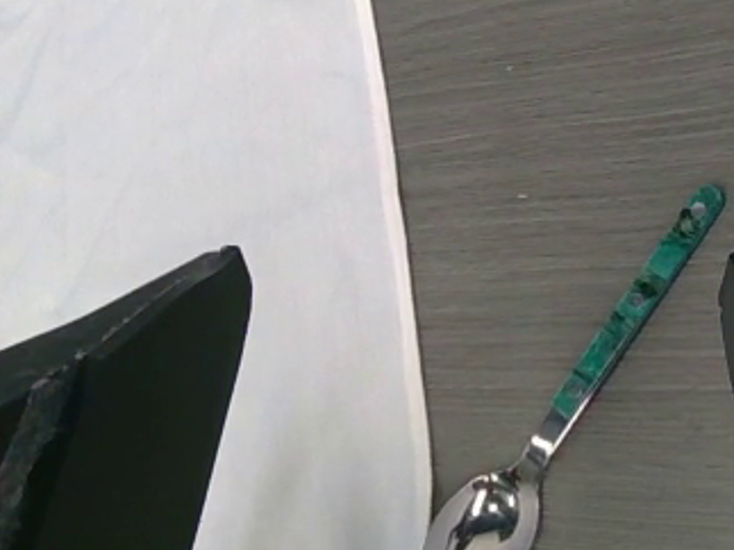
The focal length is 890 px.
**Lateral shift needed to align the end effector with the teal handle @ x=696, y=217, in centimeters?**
8.3 centimeters to the right, approximately.

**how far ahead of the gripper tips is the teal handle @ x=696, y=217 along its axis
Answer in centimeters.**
Approx. 14.0 centimeters.

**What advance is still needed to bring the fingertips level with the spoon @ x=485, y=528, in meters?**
Roughly 0.040 meters ahead of the tips.

